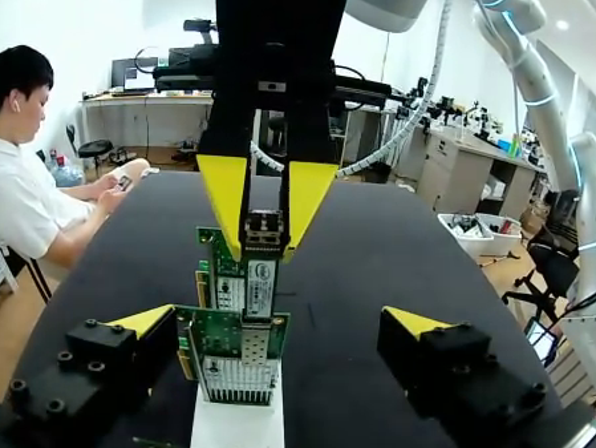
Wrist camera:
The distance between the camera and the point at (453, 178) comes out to 174 centimeters.
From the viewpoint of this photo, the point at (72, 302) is 26 centimeters away.
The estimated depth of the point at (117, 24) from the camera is 203 centimeters.
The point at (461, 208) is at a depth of 188 centimeters.
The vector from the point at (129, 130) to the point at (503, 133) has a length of 427 centimeters.
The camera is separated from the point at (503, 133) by 236 centimeters.
